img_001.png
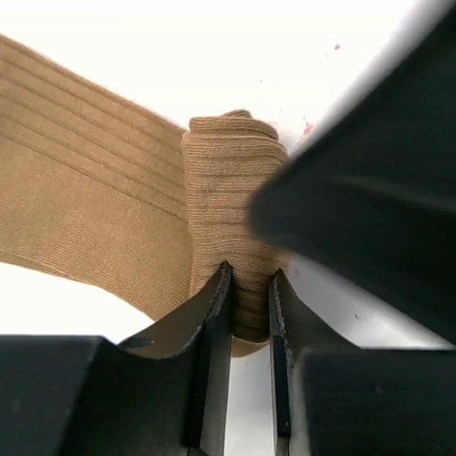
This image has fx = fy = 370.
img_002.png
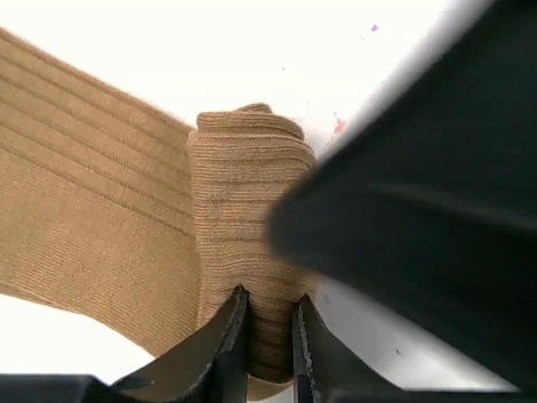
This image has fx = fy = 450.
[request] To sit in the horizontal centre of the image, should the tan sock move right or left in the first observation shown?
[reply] Right
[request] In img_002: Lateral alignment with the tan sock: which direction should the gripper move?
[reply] Left
